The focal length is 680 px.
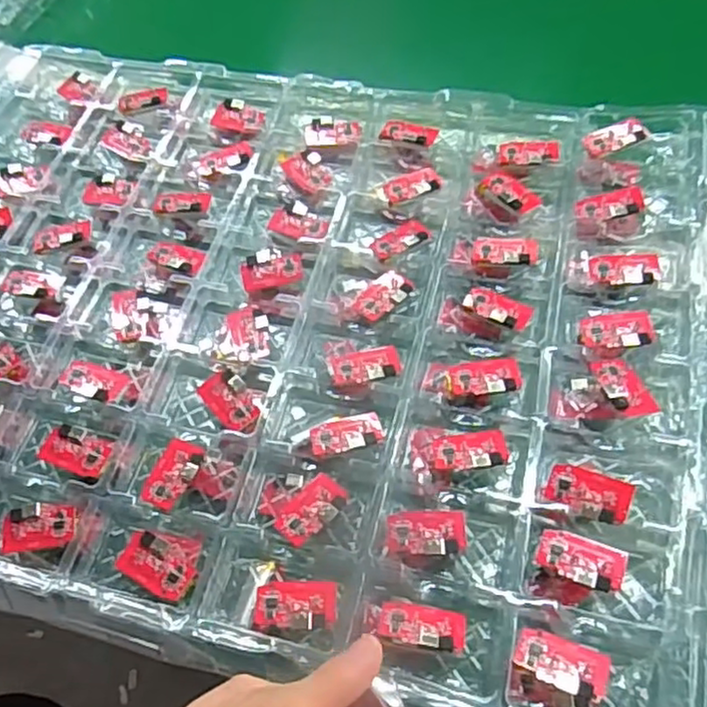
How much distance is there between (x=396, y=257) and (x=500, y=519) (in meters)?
0.171

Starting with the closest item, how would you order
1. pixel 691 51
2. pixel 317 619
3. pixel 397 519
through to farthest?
pixel 317 619
pixel 397 519
pixel 691 51

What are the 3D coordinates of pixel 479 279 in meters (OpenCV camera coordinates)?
(0.072, -0.042, 0.401)

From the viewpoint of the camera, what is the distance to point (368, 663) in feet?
0.633

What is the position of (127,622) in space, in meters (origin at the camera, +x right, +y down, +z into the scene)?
(-0.102, 0.122, 0.292)

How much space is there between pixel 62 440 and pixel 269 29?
1.362 m

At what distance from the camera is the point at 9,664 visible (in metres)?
0.902

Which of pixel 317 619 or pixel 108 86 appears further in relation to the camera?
pixel 108 86

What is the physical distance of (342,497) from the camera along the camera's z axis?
31.9cm

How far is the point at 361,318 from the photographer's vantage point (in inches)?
15.18

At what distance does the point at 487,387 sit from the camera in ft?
1.164

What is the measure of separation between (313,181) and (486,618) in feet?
0.928

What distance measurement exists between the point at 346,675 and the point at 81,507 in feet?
0.623

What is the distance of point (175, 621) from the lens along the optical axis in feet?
0.913

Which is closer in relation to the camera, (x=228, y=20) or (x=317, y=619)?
(x=317, y=619)

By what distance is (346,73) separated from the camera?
156.0 centimetres

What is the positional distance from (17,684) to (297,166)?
0.859 meters

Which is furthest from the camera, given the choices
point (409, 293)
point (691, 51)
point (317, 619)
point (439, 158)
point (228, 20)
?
point (228, 20)

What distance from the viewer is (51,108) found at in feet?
1.635

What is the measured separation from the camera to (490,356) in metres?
0.364

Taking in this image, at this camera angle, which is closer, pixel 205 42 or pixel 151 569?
pixel 151 569

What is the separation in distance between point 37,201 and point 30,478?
0.639ft

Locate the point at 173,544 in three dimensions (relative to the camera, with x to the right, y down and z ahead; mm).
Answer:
(-87, 92, 316)
